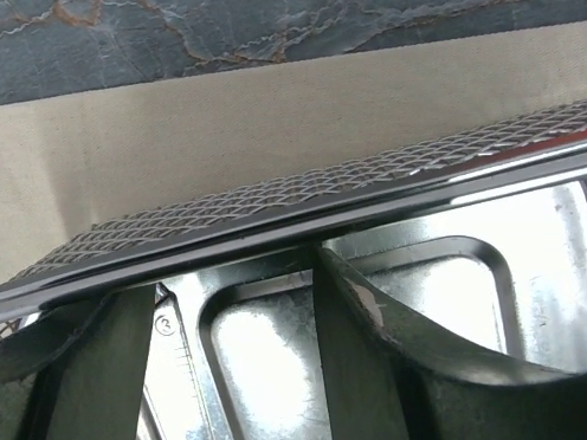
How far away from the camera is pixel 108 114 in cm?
15.0

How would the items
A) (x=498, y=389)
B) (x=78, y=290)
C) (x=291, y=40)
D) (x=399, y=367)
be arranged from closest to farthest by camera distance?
(x=498, y=389) < (x=399, y=367) < (x=78, y=290) < (x=291, y=40)

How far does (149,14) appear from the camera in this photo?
0.142m

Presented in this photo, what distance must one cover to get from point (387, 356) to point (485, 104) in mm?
98

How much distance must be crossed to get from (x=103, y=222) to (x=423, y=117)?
0.338 ft

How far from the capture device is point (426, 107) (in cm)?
15.1

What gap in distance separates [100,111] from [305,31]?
0.066 meters

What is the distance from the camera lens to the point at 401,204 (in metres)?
0.097

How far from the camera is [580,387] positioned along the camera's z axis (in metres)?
0.042

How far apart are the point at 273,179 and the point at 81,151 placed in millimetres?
61

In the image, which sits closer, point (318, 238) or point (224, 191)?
point (318, 238)

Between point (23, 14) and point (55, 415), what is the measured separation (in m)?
0.125

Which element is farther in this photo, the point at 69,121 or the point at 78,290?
the point at 69,121

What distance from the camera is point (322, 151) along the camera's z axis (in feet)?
0.507

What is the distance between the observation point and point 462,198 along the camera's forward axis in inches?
3.79

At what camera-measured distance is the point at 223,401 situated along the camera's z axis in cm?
17.2

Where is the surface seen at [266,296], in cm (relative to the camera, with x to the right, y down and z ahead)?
(-0.9, 2.4, 16.2)

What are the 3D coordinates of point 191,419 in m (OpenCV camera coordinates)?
(-0.035, 0.068, 0.173)

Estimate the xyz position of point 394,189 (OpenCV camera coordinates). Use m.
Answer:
(0.018, -0.006, 0.097)

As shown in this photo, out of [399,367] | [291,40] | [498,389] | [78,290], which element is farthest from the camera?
[291,40]

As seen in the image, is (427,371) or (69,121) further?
(69,121)

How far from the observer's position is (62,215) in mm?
159

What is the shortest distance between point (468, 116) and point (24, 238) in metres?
0.144
